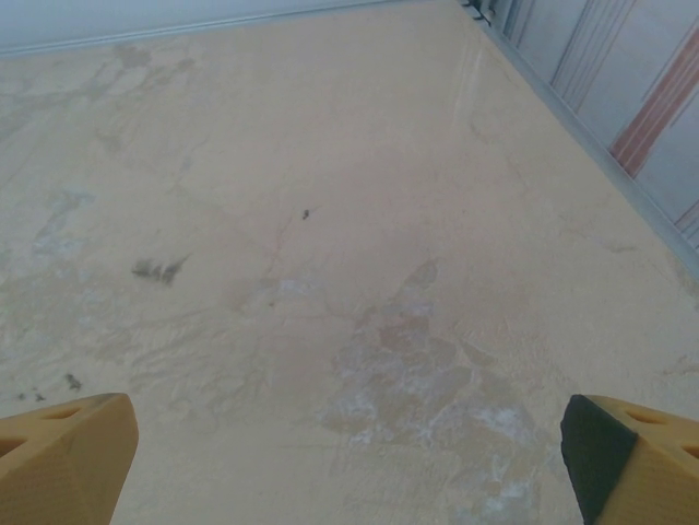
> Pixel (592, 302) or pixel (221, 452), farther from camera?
Pixel (592, 302) lies farther out.
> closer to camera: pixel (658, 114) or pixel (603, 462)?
That's pixel (603, 462).
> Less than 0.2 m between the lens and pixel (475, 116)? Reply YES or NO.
NO
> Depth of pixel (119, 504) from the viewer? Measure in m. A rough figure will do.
That's 0.19 m.
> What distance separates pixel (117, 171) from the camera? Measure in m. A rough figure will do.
Its depth is about 0.31 m.
